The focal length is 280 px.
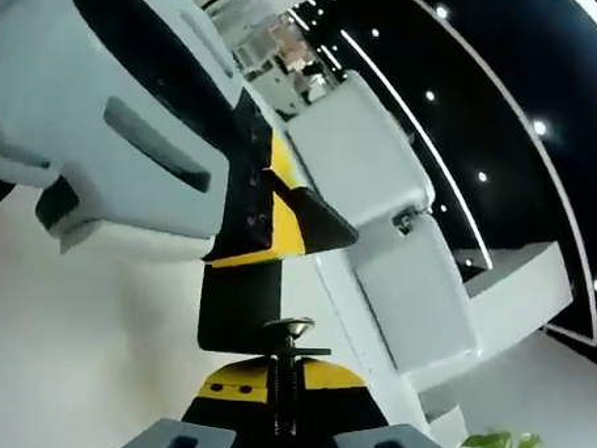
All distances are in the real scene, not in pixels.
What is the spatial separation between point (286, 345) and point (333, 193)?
0.648 metres

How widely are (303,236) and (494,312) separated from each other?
2.978 m

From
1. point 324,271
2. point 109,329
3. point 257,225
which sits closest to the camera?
point 257,225

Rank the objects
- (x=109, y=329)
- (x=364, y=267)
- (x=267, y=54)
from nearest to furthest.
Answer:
(x=109, y=329) → (x=364, y=267) → (x=267, y=54)

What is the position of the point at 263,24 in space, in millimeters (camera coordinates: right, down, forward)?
(-418, -2547, 2831)

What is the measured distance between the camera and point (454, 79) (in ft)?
9.419

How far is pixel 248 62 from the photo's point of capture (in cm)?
273.3

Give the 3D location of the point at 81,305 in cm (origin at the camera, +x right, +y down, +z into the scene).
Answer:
(-8.8, 3.4, 8.4)

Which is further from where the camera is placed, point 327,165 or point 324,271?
point 327,165

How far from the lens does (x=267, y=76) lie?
8.961ft

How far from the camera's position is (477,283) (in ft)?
8.506

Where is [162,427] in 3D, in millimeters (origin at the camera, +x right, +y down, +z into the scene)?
(-32, 49, 47)

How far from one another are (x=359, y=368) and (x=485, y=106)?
141.52 inches

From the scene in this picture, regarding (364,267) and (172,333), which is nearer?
(172,333)

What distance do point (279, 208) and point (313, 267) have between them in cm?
32.6

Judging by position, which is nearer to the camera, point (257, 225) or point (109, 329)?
point (257, 225)

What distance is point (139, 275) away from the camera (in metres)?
0.123

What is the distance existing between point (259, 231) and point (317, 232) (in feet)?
0.145

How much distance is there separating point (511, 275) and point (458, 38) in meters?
2.540

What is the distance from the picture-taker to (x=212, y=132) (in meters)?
0.071

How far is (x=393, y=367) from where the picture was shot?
606mm

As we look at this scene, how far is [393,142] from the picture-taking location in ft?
2.142

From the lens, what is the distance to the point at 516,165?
2.588 m
